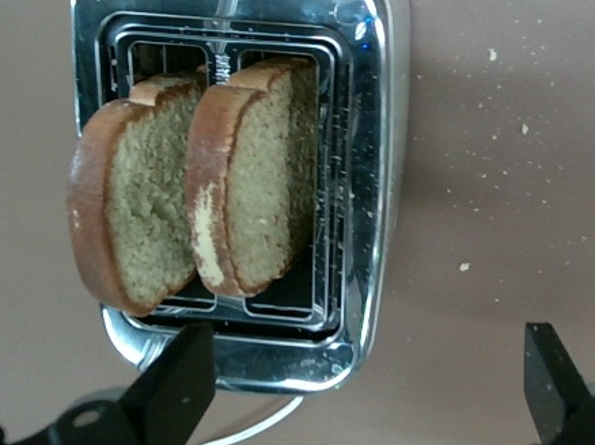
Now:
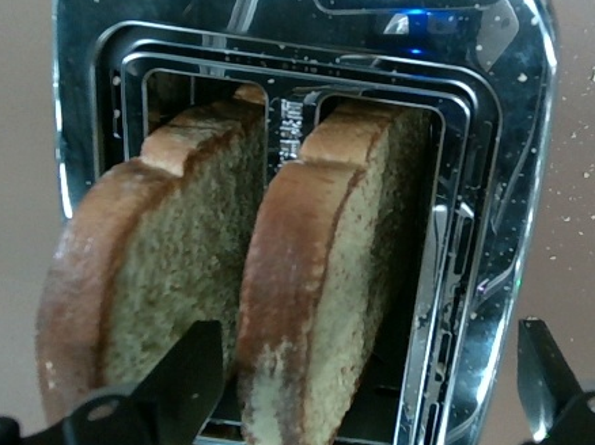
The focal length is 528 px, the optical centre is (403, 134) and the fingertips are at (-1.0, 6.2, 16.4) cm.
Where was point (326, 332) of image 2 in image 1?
[244, 192]
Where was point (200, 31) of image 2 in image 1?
[163, 15]
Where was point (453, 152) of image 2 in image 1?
[325, 83]
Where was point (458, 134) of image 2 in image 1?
[327, 71]
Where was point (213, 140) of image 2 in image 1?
[176, 88]
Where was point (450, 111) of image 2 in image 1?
[320, 56]
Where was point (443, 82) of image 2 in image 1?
[315, 38]
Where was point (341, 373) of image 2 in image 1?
[265, 238]
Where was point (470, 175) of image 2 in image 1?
[341, 100]
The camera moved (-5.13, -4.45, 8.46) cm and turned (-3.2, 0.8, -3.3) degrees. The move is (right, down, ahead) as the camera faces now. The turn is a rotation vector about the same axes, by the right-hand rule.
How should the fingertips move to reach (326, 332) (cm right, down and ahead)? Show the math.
Match in image 1: (244, 192)
Lens distortion: small
With the camera's turn undone = (244, 192) rotated by (3.2, -0.8, 3.3) degrees = (234, 153)
Shift in y = 153 - 332 = -179 px
Pixels from centre = 153 - 134 = 19 px
Depth = (focal length × move down - pixels from centre × move ahead) / shift = (528 × (-4.45) - 19 × 8.46) / (-179) = (-2349.6 - 160.74) / (-179) = -2510.34 / (-179) = 14.0 cm
Right of the camera = (x - centre x) × depth / focal length = (326 - 403) × 14.0 / 528 = -2.0 cm
Down from the camera = (y - centre y) × depth / focal length = (332 - 134) × 14.0 / 528 = 5.2 cm
From the fingertips = (right, down, depth) - fingertips = (-2.0, 5.2, 14.0) - (-1.0, 6.2, 16.4) = (-1.0, -1.0, -2.4) cm
Between the fingers? maybe
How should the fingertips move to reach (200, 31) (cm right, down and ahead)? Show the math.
Match in image 1: (163, 15)
Lens distortion: small
With the camera's turn undone = (163, 15) rotated by (3.2, -0.8, 3.3) degrees = (159, -32)
Shift in y = -32 - 31 = -63 px
Pixels from centre = -32 - 134 = -166 px
Depth = (focal length × move down - pixels from centre × move ahead) / shift = (528 × (-4.45) - (-166) × 8.46) / (-63) = (-2349.6 - (-1404.36)) / (-63) = -945.24 / (-63) = 15.0 cm
Right of the camera = (x - centre x) × depth / focal length = (200 - 403) × 15.0 / 528 = -5.8 cm
Down from the camera = (y - centre y) × depth / focal length = (31 - 134) × 15.0 / 528 = -2.9 cm
From the fingertips = (right, down, depth) - fingertips = (-5.8, -2.9, 15.0) - (-1.0, 6.2, 16.4) = (-4.8, -9.1, -1.4) cm
Between the fingers? no
